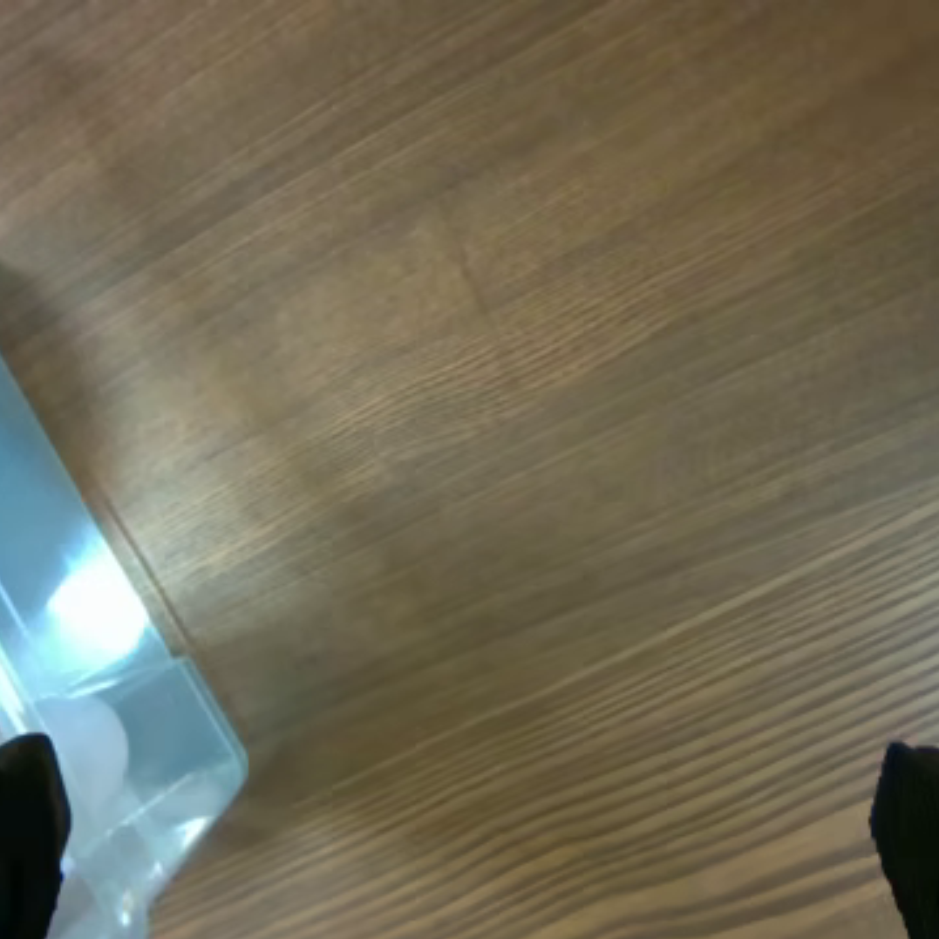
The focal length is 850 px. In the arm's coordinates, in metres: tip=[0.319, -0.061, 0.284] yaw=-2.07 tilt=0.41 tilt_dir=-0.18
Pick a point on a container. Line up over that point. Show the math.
Container: pixel (48, 663)
Where the gripper would land: (584, 523)
Offset right in the image ≈ -0.209 m
Offset up in the image ≈ -0.053 m
Image right, in the arm's axes = (cos(yaw), sin(yaw)) = (cos(-2.07), sin(-2.07)) = (-0.479, -0.878)
Image up, in the arm's axes = (-sin(yaw), cos(yaw)) = (0.878, -0.479)
Move = offset right * image right + offset up * image up = -0.209 * (-0.479, -0.878) + (-0.053) * (0.878, -0.479) = (0.054, 0.209) m
New position = tip + move = (0.319, -0.061) + (0.054, 0.209) = (0.373, 0.148) m
Length of the move = sqrt(0.054^2 + 0.209^2) = 0.216 m
Lined up before moving (within 0.02 m)? 0.216 >= 0.02, so no
